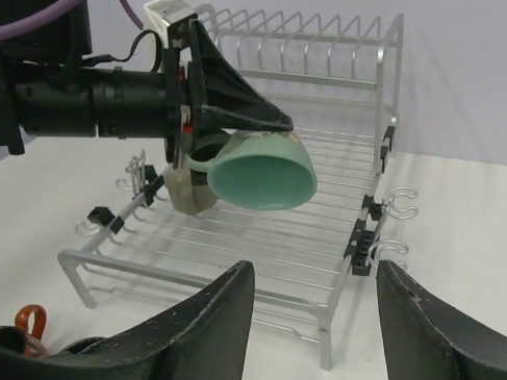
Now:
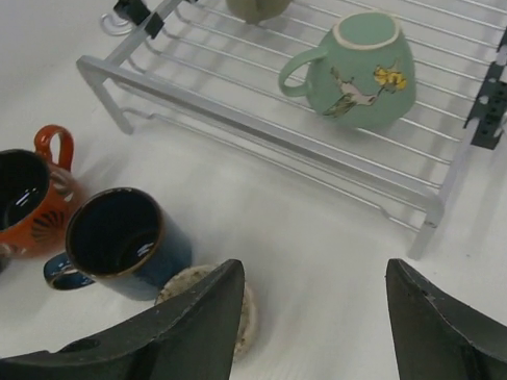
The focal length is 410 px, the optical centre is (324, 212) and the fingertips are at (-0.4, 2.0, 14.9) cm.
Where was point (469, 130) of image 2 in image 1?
[345, 264]
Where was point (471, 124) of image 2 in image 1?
[346, 260]
